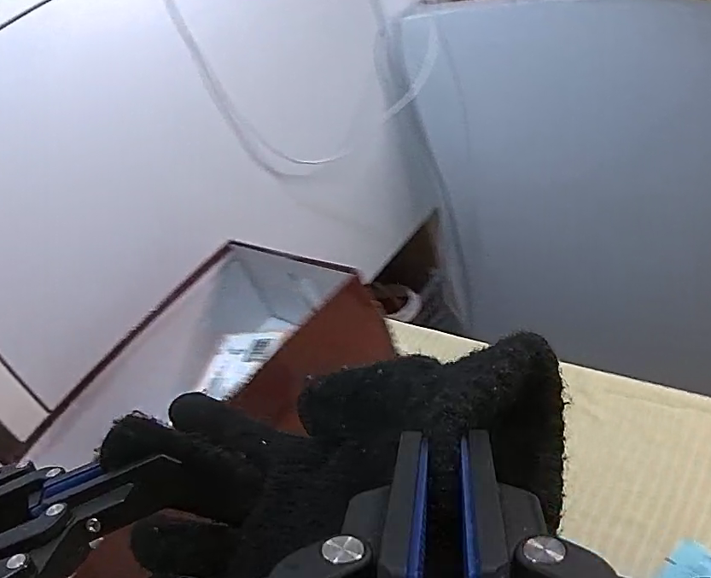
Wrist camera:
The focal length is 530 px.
[request] Is point <297, 568> in front of point <107, 457>, as seen from the camera? Return a boolean.
[reply] True
[request] Work out whether point <246, 123> or point <589, 547> is the more distant one.
[reply] Point <246, 123> sits farther back.
[request] What's the camera's distance to point <508, 543> (millimeters)?
[reply] Roughly 76 mm.
[request] whats closer to the camera point <220, 330> or point <67, 418>
[reply] It looks like point <67, 418> is nearer.
